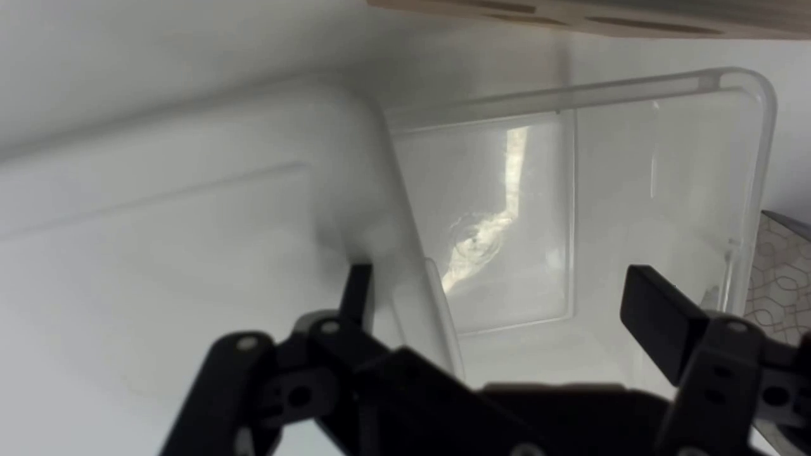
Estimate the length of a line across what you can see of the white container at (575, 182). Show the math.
Actual size ≈ 21.1 cm
Edges: (436, 263), (756, 223)
Apparent size = √((756 - 436)² + (263 - 223)²) = 322 px
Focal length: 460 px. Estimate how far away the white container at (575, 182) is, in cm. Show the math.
Distance from the camera = focal length · actual size / apparent size = 460 · 21.1 / 322 = 30.1 cm
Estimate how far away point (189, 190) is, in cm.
14.5
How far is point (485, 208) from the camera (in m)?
0.292
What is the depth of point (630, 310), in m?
0.155
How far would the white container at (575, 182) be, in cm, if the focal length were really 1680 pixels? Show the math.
Distance from the camera = focal length · actual size / apparent size = 1680 · 21.1 / 322 = 110.1 cm
